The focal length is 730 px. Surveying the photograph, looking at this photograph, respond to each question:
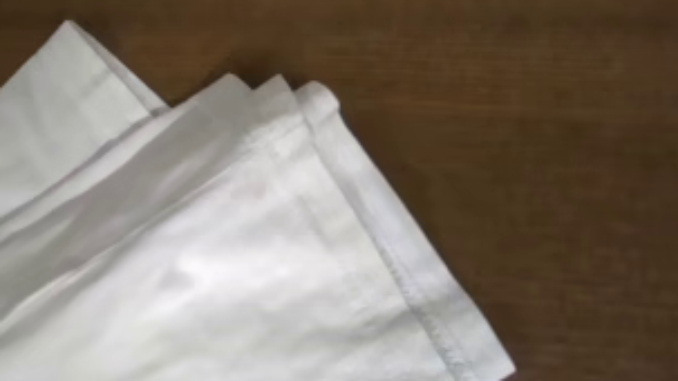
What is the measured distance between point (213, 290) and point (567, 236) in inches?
5.37

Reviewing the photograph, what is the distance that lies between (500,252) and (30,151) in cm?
19.5

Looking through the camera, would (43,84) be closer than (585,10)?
Yes

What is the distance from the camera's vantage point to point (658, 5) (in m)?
0.32

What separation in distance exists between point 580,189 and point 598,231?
1.7 cm

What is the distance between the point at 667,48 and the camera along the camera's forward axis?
12.52 inches

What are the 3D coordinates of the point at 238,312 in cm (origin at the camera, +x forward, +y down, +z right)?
(27.7, 4.7, -3.9)

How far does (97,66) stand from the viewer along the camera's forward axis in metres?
0.30

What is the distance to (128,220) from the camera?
27.5 centimetres

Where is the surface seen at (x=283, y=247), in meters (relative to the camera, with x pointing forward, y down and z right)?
(0.280, 0.022, -0.022)

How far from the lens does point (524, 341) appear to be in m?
0.29

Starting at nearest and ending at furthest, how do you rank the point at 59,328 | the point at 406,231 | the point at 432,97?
the point at 59,328
the point at 406,231
the point at 432,97

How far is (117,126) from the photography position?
11.62 inches

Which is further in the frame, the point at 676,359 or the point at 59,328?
the point at 676,359

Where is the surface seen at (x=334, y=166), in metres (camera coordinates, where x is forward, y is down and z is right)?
(0.289, -0.009, -0.003)

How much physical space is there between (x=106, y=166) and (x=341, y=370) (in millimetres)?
124

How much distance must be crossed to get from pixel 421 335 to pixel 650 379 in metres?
0.08

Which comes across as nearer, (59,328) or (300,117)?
(59,328)

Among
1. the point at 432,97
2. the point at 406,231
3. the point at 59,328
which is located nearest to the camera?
the point at 59,328

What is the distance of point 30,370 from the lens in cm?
26.1

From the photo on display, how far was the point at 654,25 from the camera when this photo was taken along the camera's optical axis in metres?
0.32

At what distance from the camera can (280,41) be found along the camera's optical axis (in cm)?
31.1

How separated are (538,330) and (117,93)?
0.19 meters
